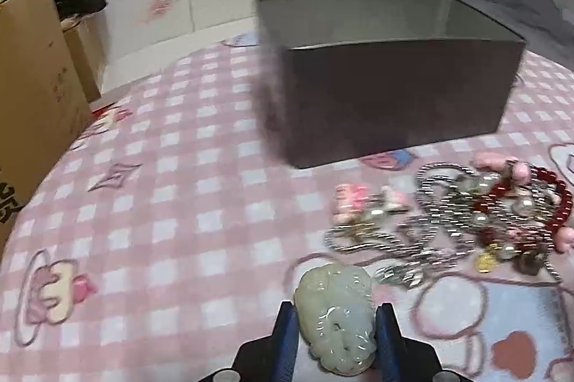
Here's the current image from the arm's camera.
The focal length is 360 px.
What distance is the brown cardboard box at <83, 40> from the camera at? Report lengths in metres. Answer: Around 0.698 m.
